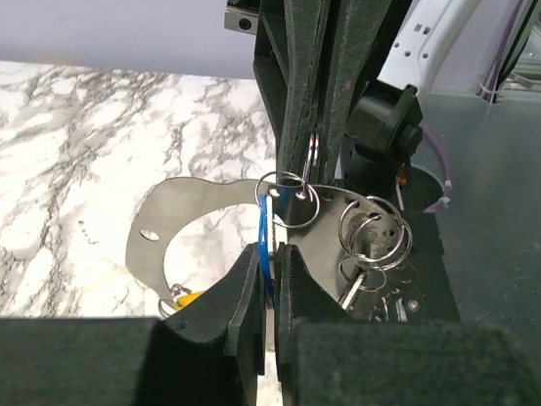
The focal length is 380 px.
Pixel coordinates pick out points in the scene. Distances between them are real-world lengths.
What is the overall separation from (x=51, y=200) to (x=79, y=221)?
0.058 meters

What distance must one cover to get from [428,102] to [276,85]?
59.5 centimetres

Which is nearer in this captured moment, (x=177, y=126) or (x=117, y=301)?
(x=117, y=301)

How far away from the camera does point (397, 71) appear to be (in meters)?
0.404

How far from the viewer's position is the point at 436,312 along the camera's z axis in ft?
1.268

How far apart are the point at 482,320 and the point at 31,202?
0.537 meters

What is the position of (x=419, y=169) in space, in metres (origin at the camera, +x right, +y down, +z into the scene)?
(0.217, -0.049, 0.548)

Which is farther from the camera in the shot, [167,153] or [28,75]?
[28,75]

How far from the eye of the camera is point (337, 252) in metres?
0.142

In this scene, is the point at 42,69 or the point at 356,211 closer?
the point at 356,211

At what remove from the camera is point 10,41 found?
738mm

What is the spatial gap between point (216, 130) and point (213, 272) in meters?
0.260

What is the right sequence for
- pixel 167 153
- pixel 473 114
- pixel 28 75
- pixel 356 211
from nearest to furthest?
pixel 356 211 < pixel 167 153 < pixel 473 114 < pixel 28 75

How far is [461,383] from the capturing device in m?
0.029

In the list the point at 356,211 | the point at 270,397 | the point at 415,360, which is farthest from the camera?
the point at 356,211

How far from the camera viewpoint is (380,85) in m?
0.411

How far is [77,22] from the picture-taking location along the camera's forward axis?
27.48 inches

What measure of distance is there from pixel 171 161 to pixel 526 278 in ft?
1.545

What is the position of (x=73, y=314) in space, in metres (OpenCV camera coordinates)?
(-0.192, 0.109, 0.381)

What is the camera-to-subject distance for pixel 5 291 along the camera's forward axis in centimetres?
39.9

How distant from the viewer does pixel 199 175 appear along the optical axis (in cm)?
52.5

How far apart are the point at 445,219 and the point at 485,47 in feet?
1.229

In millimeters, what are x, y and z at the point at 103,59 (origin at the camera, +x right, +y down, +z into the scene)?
(-317, -273, 742)
